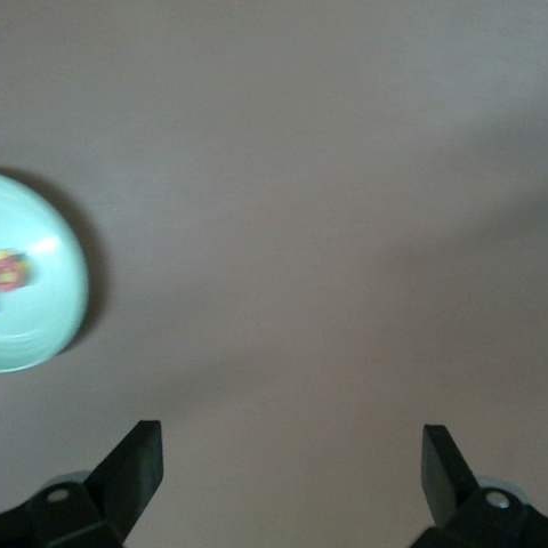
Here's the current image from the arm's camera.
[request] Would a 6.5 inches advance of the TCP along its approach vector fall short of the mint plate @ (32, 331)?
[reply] yes
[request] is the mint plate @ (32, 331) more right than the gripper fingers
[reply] no
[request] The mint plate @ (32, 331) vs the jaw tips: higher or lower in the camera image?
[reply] higher
